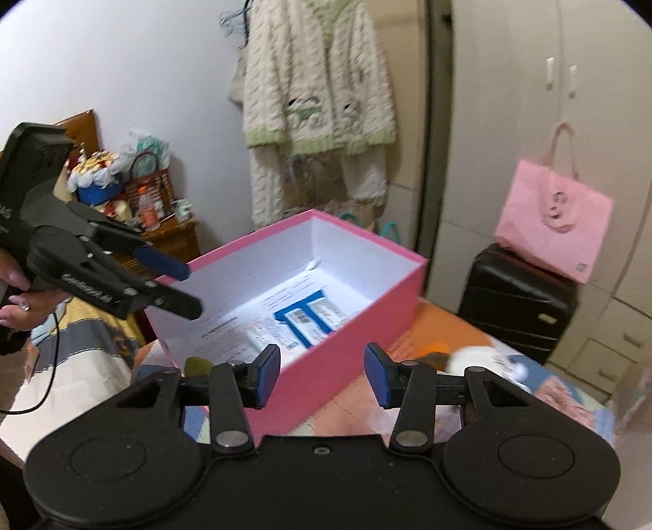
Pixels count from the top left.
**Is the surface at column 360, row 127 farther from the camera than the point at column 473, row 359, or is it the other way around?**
The surface at column 360, row 127, it's more distant.

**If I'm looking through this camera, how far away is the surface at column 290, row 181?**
The surface at column 290, row 181 sits about 150.4 cm away.

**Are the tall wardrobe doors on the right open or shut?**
The wardrobe doors are shut.

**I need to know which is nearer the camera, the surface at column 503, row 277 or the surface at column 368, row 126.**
The surface at column 503, row 277 is nearer the lens.

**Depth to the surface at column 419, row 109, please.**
About 97.5 cm from the camera.

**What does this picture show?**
Black robotic grippers are in a bedroom around an open pink box with a white inside, with wardrobes, a suitcase and a hanging knitted garment in the background.

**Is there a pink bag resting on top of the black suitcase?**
Yes, a pink bag is sitting on the black suitcase.

